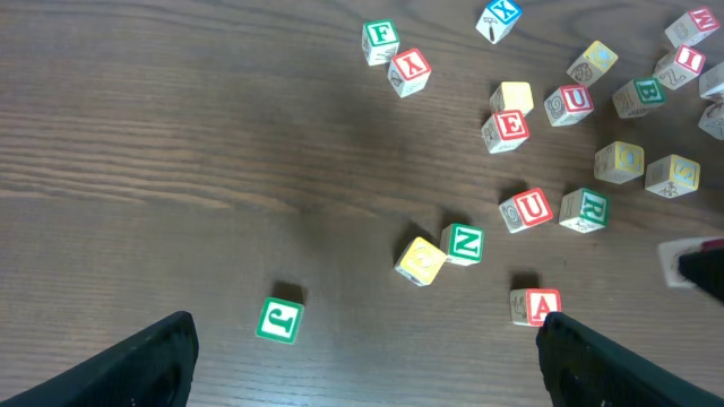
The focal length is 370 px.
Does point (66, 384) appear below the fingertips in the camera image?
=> Yes.
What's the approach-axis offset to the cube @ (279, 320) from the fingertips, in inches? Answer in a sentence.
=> The along-axis distance from the fingertips to the cube @ (279, 320) works out to 5.7in.
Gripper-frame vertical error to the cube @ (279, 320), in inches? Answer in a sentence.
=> The gripper's vertical error to the cube @ (279, 320), expressed in its own frame, is 5.3in down.
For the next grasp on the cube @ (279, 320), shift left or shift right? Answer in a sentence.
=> Measured against the claw, the cube @ (279, 320) lies left.
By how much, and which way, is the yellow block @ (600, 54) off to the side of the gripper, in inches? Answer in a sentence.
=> The left-right offset of the yellow block @ (600, 54) with respect to the end effector is 9.8in right.
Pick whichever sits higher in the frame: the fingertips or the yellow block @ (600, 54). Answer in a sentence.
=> The yellow block @ (600, 54) is higher in the frame.
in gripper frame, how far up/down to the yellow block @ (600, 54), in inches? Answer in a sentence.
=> The TCP, moving up or down in the gripper frame to center on the yellow block @ (600, 54), needs to go 1.8in up.
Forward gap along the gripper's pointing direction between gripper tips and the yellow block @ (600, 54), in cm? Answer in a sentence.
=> Along the tool axis, the yellow block @ (600, 54) sits beyond the tool tip by 34.5cm.
